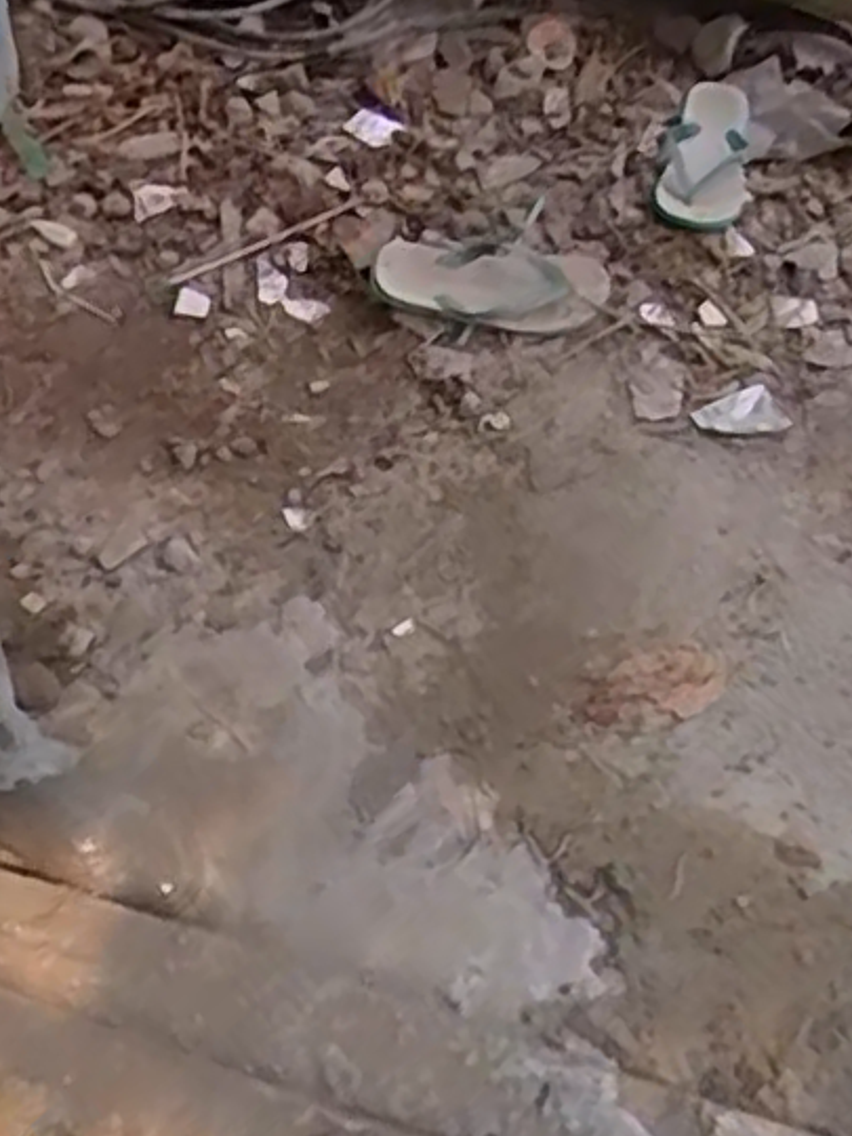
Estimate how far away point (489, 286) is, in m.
1.36
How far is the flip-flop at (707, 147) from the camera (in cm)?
148.9
